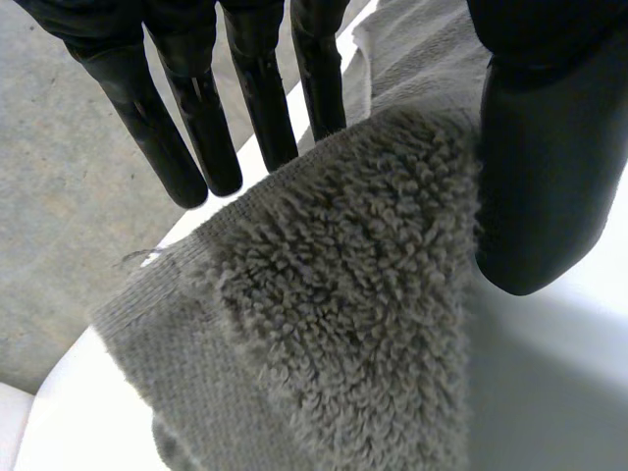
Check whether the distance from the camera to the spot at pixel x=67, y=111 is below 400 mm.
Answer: no
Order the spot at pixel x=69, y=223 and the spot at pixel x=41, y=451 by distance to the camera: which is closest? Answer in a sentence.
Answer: Between the spot at pixel x=69, y=223 and the spot at pixel x=41, y=451, the lens is nearest to the spot at pixel x=41, y=451.
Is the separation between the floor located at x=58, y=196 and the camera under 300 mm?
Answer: no
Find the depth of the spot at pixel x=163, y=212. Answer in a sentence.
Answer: From the viewpoint of this photo, the spot at pixel x=163, y=212 is 643 mm away.
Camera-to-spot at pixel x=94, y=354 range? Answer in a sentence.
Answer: The range from the camera to the spot at pixel x=94, y=354 is 517 mm.
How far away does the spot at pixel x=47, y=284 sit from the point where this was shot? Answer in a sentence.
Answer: From where the picture was taken, the spot at pixel x=47, y=284 is about 583 mm away.
